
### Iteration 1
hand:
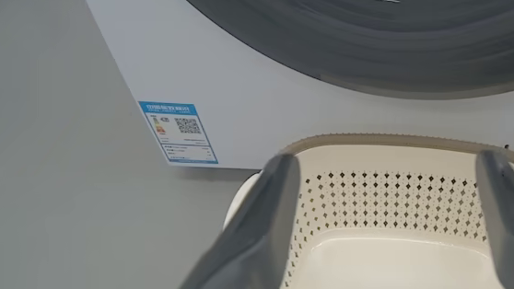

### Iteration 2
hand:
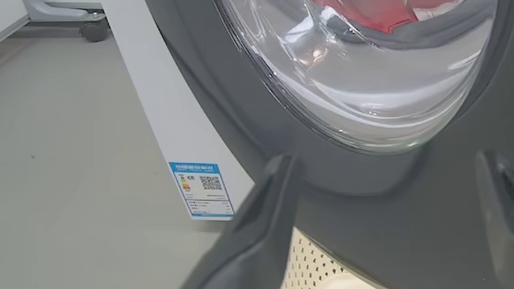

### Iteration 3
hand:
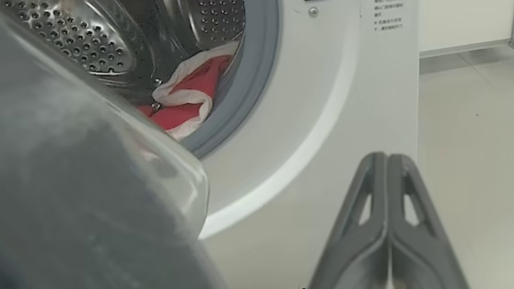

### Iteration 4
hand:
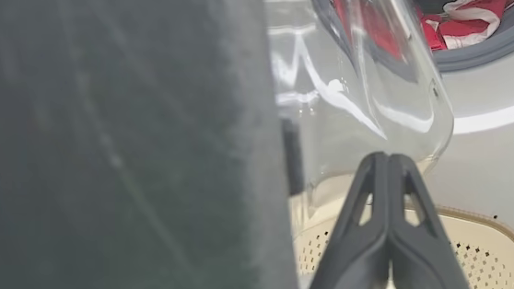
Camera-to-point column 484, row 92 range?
approximately 17.2 in
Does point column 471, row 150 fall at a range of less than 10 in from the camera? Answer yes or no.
no
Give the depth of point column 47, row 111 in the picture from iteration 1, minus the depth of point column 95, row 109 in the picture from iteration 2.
-8.4 in
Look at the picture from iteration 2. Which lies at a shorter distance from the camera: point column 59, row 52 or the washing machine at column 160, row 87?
the washing machine at column 160, row 87
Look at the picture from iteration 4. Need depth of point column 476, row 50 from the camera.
approximately 16.1 in
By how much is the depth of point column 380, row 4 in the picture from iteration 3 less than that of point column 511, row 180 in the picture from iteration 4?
5.1 in
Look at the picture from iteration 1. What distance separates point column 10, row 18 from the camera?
approximately 37.4 in
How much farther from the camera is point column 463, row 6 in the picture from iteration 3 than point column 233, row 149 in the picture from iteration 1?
16.4 in
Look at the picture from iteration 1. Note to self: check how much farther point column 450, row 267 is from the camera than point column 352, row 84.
approximately 2.3 in
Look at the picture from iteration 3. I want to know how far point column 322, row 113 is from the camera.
approximately 16.4 in
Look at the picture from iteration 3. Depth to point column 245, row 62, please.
approximately 15.0 in
